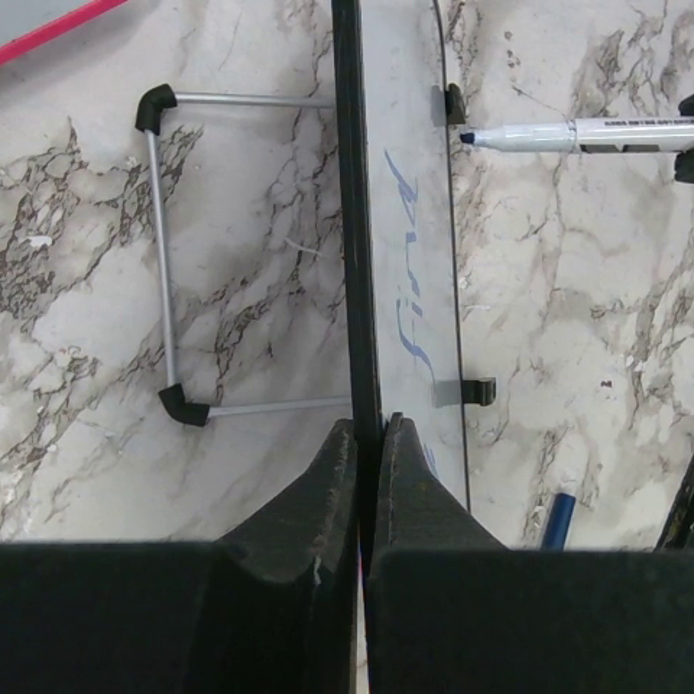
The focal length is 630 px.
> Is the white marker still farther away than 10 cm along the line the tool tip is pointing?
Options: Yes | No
No
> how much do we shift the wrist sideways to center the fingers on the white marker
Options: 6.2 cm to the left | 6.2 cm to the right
6.2 cm to the right
